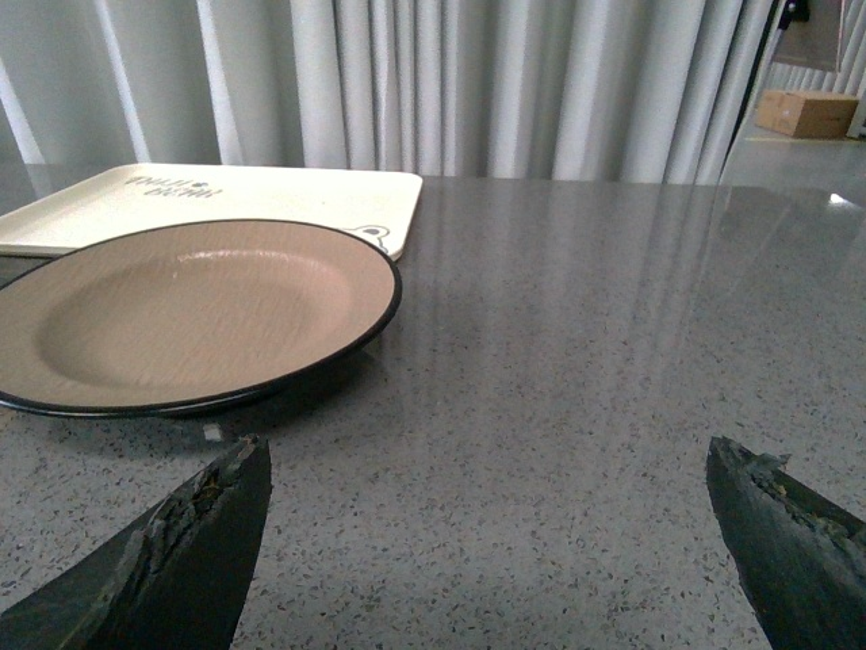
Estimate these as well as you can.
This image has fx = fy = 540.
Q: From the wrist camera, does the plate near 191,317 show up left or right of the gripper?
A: Left for the plate near 191,317.
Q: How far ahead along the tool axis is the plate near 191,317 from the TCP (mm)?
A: Looks like 215 mm.
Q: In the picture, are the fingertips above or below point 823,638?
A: The fingertips appear above point 823,638 in the picture.
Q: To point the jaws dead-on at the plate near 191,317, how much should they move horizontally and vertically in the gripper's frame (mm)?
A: Go 158 mm to the left and 89 mm down.
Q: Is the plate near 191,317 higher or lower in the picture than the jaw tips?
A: The plate near 191,317 is higher in the picture.
